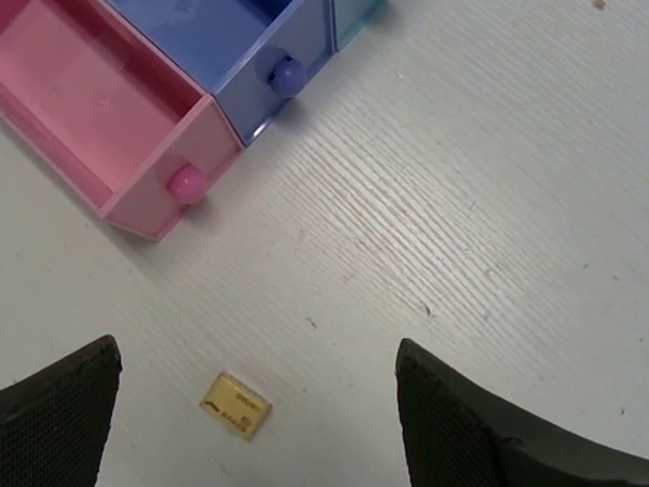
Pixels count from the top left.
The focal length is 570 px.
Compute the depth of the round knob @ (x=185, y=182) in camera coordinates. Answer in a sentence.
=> The camera depth at the round knob @ (x=185, y=182) is 28.3 cm.
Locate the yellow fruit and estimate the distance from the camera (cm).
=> This image doesn't seem to have a yellow fruit in it.
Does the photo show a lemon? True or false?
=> false
